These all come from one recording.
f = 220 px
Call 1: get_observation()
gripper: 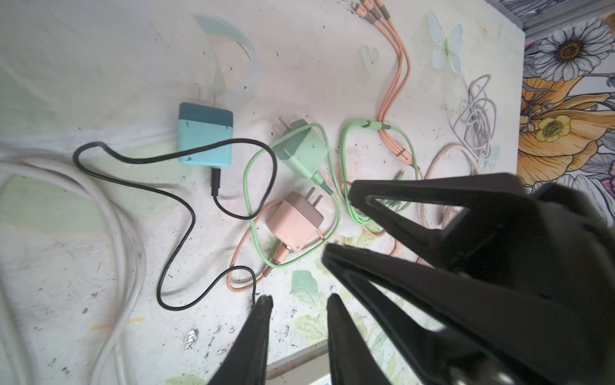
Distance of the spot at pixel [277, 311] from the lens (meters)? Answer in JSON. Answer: {"estimate_m": 0.242}
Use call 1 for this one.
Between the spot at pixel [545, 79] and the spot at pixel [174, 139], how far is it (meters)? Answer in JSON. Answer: {"estimate_m": 0.848}
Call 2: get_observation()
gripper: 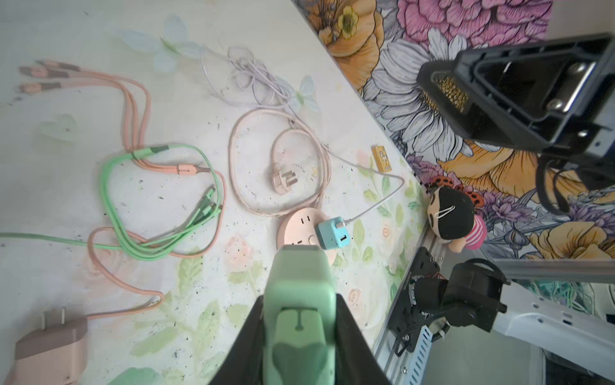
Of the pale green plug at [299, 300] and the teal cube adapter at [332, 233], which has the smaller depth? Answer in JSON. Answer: {"estimate": "pale green plug"}
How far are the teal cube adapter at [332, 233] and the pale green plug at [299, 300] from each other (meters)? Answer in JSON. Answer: {"estimate_m": 0.249}
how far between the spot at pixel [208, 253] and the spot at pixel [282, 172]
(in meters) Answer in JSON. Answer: {"estimate_m": 0.169}
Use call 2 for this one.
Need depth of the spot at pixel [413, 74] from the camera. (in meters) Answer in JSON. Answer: {"estimate_m": 0.522}
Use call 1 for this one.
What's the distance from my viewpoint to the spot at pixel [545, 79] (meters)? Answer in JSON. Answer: {"estimate_m": 0.550}
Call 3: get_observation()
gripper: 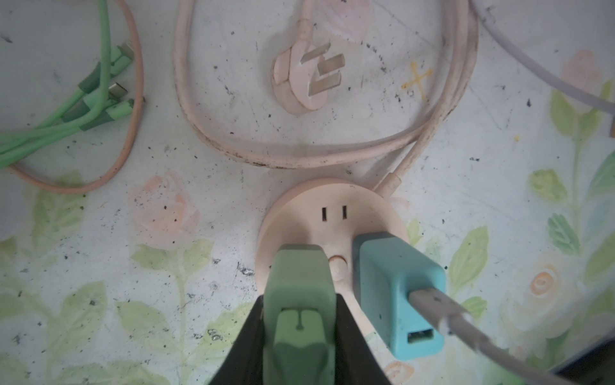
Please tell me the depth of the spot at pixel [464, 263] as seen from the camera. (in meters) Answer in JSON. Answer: {"estimate_m": 0.179}
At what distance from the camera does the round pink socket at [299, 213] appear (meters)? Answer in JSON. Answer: {"estimate_m": 0.127}
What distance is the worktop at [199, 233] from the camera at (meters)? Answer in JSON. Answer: {"estimate_m": 0.151}
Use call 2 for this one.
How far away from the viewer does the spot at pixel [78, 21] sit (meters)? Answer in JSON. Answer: {"estimate_m": 0.297}
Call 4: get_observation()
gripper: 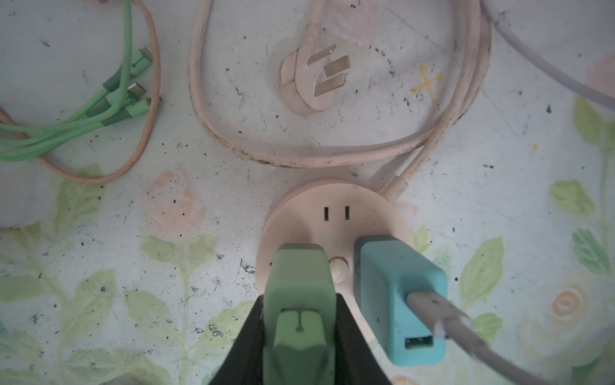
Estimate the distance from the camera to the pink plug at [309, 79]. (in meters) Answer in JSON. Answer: {"estimate_m": 0.124}
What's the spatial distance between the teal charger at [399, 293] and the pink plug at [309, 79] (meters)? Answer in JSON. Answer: {"estimate_m": 0.110}
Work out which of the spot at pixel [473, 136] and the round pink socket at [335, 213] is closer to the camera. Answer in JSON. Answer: {"estimate": "round pink socket at [335, 213]"}
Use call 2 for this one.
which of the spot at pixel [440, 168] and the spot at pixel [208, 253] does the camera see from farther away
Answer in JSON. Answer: {"estimate": "spot at pixel [440, 168]"}
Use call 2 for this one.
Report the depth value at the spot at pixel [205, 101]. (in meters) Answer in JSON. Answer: {"estimate_m": 0.353}
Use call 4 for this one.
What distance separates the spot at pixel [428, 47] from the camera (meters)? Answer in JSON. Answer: {"estimate_m": 0.151}
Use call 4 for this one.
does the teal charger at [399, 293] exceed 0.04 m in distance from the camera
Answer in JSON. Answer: {"estimate": true}
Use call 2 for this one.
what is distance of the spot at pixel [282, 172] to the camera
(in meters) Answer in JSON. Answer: {"estimate_m": 0.386}
